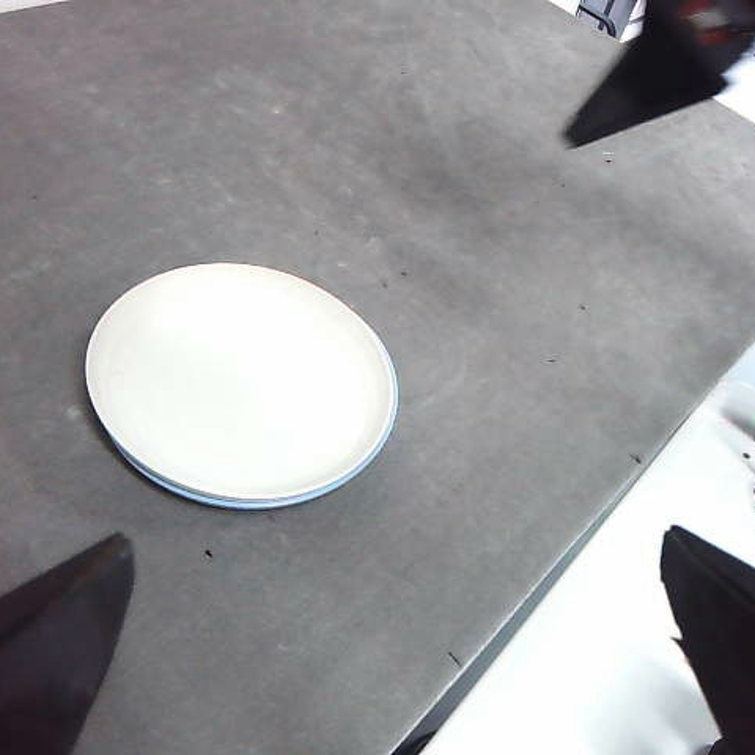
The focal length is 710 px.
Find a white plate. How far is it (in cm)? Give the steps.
Position in the image: (239, 379)
Edge pixels: (87, 386), (397, 386)
Apparent span = 397 − 87 = 310 px
Physical span ≈ 21.1 cm
Depth = focal length × physical span ÷ apparent span = 710 × 21.1 ÷ 310 = 48.3 cm
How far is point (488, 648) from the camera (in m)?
0.433
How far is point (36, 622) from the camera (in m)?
0.094
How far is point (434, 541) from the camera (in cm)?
46.8
